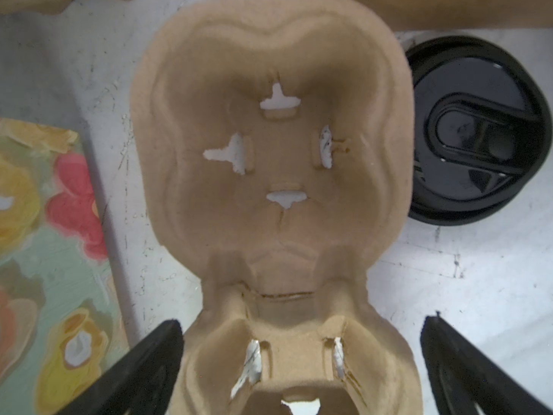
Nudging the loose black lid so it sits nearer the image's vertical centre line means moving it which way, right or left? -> left
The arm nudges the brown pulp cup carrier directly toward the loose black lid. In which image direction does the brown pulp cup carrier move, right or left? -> right
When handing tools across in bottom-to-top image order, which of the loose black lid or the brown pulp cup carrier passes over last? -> the brown pulp cup carrier
